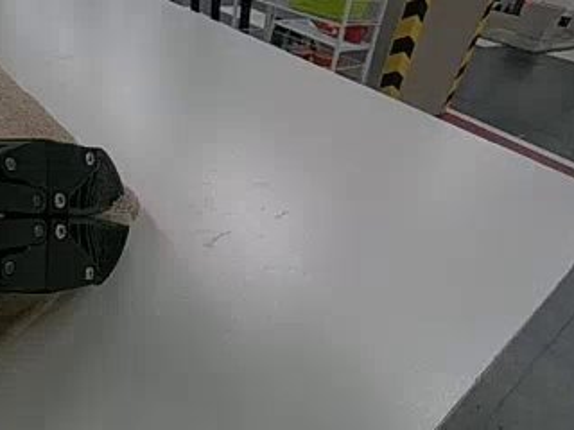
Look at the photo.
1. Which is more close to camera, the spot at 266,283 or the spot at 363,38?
the spot at 266,283
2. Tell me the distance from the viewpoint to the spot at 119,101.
35 cm
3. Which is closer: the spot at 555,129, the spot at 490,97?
the spot at 555,129
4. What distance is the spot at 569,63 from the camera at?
528 cm
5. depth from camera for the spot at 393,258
23 cm
